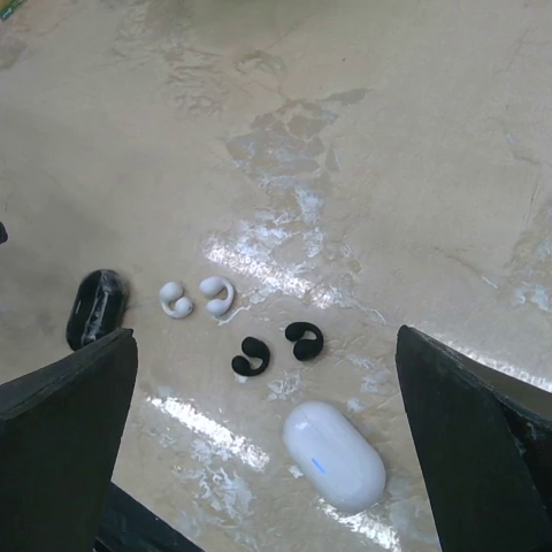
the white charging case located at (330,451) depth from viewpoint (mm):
253
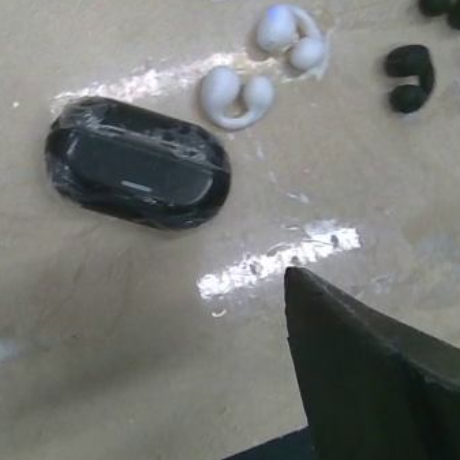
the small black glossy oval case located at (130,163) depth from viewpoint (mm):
179
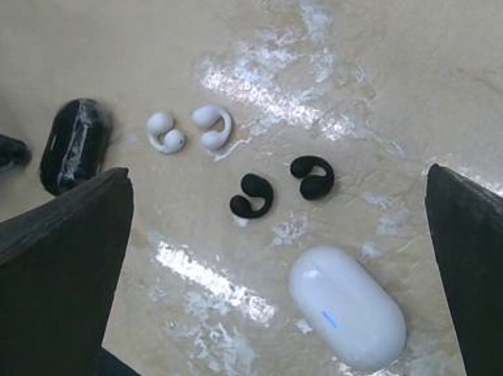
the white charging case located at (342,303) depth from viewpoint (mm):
253
